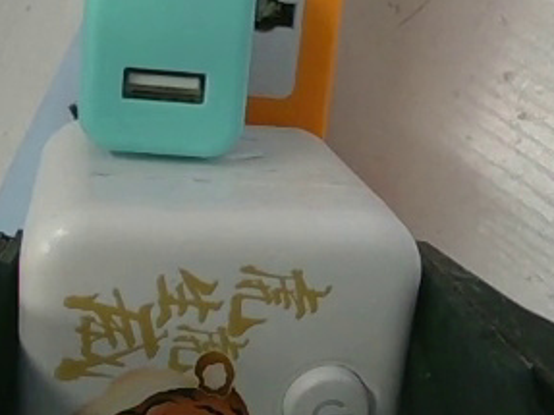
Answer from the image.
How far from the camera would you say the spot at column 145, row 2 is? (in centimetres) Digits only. 12.4
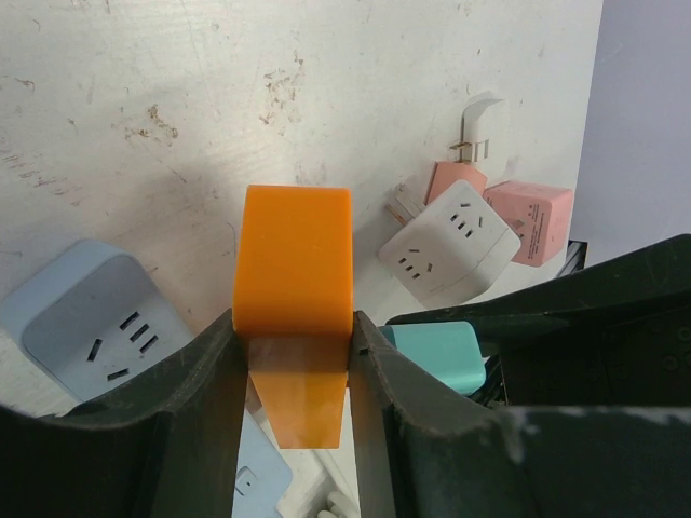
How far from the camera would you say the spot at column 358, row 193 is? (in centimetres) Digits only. 28.3
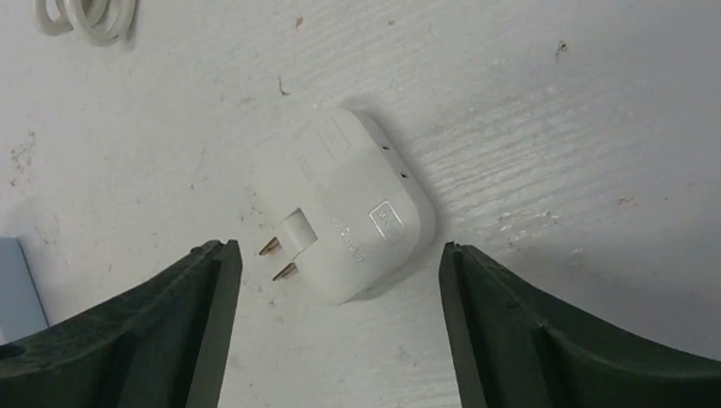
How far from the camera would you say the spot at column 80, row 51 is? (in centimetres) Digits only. 28.8
